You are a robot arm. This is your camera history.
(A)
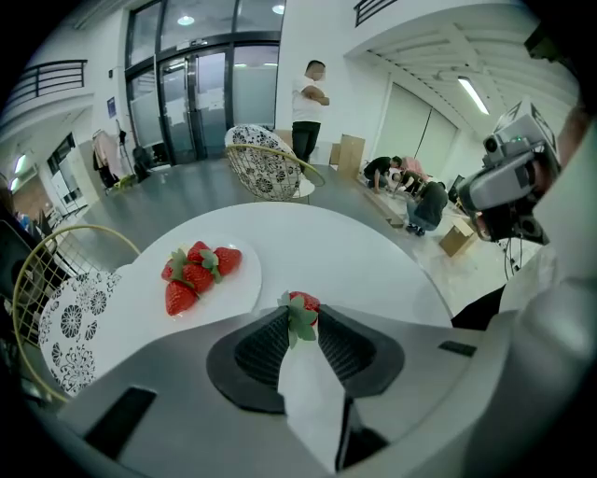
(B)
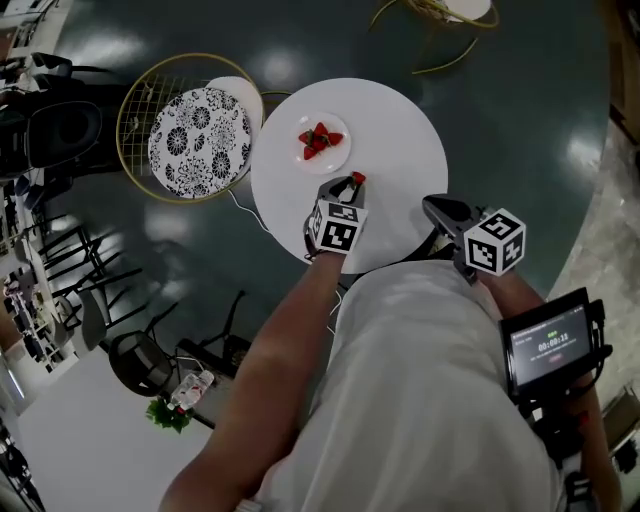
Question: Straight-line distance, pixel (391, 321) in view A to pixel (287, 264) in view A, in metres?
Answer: ~0.147 m

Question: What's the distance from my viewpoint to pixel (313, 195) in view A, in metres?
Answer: ~1.815 m

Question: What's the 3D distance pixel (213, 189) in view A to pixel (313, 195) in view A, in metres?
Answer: ~1.488 m

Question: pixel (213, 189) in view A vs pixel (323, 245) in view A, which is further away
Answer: Pixel (213, 189) in view A

